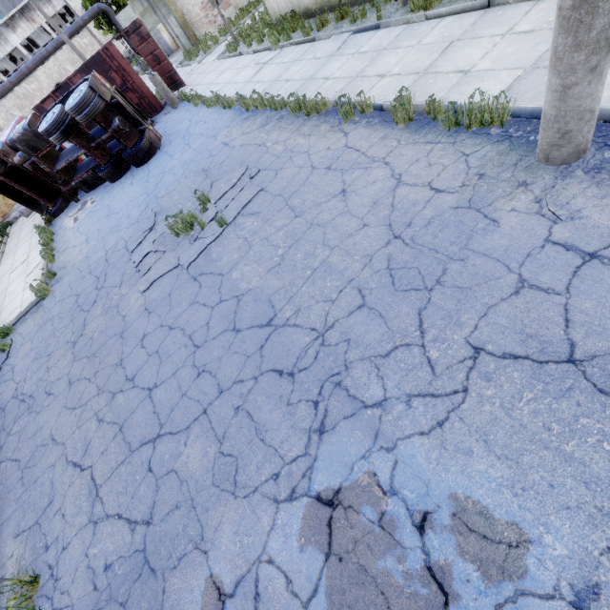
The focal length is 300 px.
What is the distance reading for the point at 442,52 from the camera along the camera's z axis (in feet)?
20.0

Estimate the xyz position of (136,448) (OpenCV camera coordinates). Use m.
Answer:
(-2.36, 2.01, 4.28)

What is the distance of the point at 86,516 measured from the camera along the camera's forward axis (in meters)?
4.06

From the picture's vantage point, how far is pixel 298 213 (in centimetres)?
546

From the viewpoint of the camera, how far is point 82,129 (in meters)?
11.3

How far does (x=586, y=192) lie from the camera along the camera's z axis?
317cm

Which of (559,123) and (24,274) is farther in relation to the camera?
(24,274)

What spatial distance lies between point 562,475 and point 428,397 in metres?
1.04

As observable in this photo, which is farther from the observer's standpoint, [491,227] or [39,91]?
[39,91]

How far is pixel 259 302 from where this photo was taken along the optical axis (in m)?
4.70

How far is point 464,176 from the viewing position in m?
4.13

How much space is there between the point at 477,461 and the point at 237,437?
8.22 ft

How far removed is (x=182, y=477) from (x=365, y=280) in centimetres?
332

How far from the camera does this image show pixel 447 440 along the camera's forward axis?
2.65m

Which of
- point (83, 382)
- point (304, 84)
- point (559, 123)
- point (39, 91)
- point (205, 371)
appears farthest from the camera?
point (39, 91)

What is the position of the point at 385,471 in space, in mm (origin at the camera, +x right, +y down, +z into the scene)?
(725, 1496, 2744)

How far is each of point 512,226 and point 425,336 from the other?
1.63 meters

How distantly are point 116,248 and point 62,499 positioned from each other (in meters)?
6.42

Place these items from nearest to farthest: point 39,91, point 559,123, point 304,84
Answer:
point 559,123, point 304,84, point 39,91

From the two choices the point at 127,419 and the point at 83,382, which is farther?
the point at 83,382

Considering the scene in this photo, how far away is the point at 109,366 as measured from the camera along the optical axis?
18.7 ft

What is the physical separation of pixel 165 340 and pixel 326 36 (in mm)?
10691

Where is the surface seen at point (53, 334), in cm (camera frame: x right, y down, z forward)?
(-624, 72, 758)
